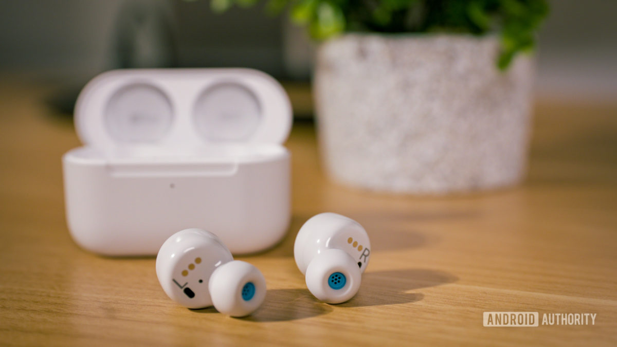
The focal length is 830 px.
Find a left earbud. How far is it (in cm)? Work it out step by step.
Location: (207, 274)
Edge pixels: (158, 251), (262, 301)
Span in the image = √((262 - 158)² + (301 - 251)²) = 115 px
Physical span ≈ 2.6 cm
Distance from the camera = focal length · physical span / span in the image = 830 · 2.6 / 115 = 18.8 cm
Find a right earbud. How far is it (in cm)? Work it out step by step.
Location: (332, 256)
Edge pixels: (327, 212), (337, 303)
Span in the image = √((337 - 327)² + (303 - 212)²) = 92 px
Physical span ≈ 2.2 cm
Distance from the camera = focal length · physical span / span in the image = 830 · 2.2 / 92 = 19.8 cm
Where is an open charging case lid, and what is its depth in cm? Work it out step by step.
Location: (182, 109)
Edge pixels: (74, 113), (289, 107)
Span in the image = √((289 - 74)² + (113 - 107)²) = 215 px
Physical span ≈ 6.8 cm
Distance from the camera = focal length · physical span / span in the image = 830 · 6.8 / 215 = 26.3 cm
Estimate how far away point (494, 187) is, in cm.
29.5
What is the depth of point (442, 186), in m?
0.287
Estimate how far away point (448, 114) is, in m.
0.281
